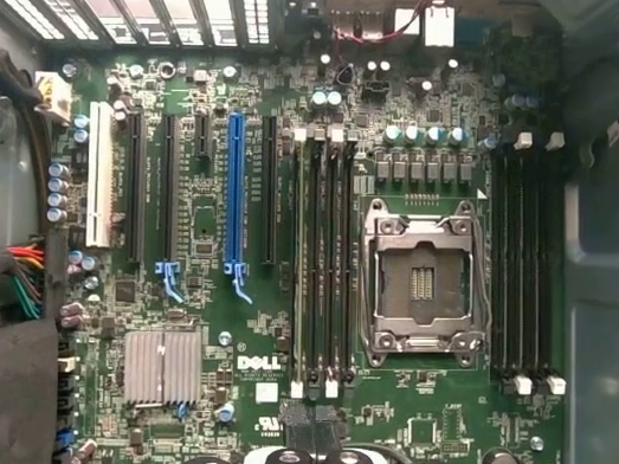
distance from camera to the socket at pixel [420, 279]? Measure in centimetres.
29.4 centimetres
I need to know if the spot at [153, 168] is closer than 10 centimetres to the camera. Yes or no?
no
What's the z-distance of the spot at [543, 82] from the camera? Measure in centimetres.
31.0 centimetres
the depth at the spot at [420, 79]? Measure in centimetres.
30.0 centimetres
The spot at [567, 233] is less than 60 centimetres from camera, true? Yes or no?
yes
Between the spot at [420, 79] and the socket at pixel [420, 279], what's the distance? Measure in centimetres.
12.6 centimetres
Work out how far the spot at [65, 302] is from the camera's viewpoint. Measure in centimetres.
27.9 centimetres
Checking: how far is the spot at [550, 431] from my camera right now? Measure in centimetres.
29.8 centimetres
